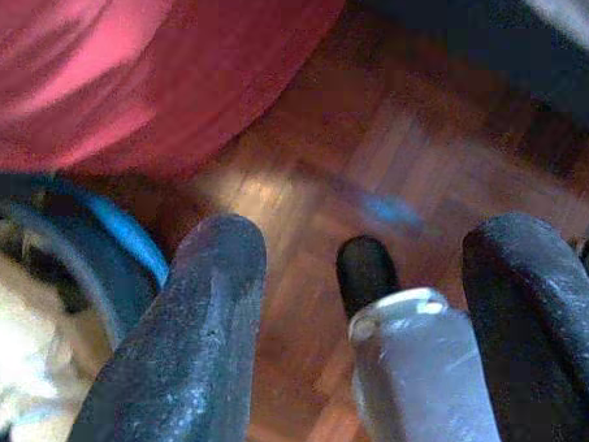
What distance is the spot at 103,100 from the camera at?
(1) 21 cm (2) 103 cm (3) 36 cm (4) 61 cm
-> (3)
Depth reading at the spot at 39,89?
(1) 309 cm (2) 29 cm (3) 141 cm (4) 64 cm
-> (2)
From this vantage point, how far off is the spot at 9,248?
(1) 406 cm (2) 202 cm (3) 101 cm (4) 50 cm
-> (4)
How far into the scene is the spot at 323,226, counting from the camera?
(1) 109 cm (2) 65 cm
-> (2)
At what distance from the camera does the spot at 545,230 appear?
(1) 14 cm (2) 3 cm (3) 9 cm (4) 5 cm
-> (3)
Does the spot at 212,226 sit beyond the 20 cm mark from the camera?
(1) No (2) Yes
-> (1)
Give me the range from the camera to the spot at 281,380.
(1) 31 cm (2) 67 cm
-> (2)
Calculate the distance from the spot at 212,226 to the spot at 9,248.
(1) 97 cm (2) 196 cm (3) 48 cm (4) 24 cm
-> (3)
